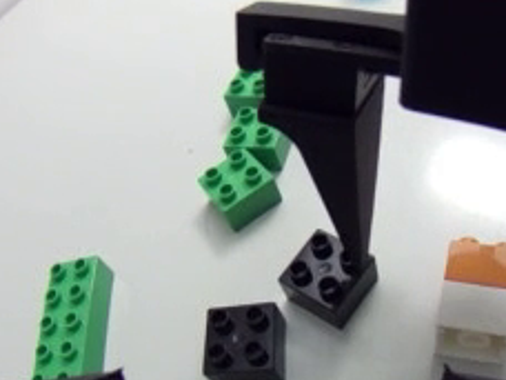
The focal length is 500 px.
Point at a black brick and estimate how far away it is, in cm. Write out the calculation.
Location: (247, 343)
Edge pixels: (205, 345), (285, 345)
Apparent size = 285 - 205 = 80 px
True size: about 3.4 cm
Depth = focal length * true size / apparent size = 500 * 3.4 / 80 = 21.2 cm
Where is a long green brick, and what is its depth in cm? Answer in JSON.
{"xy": [72, 314], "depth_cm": 23.8}
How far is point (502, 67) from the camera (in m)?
0.071
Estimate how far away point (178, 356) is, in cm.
23.5
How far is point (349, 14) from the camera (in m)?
0.137
